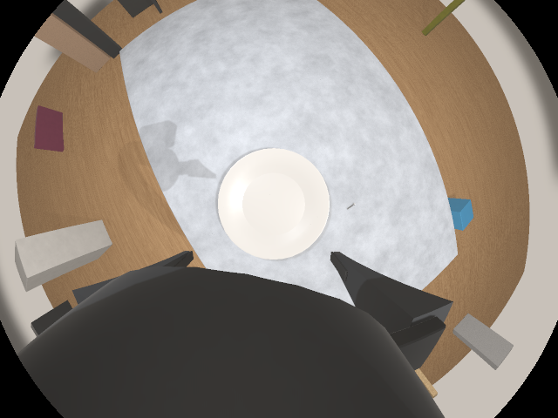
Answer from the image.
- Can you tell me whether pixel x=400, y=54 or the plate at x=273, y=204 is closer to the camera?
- The plate at x=273, y=204 is nearer.
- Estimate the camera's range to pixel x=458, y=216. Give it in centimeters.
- Roughly 87.4 centimeters from the viewpoint.
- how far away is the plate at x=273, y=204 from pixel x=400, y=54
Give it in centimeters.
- My estimate is 181.7 centimeters.
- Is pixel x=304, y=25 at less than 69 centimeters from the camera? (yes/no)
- Yes.
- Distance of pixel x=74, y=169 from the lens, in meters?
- The camera is 0.997 meters from pixel x=74, y=169.
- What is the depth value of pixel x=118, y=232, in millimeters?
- Close to 1070 millimeters.
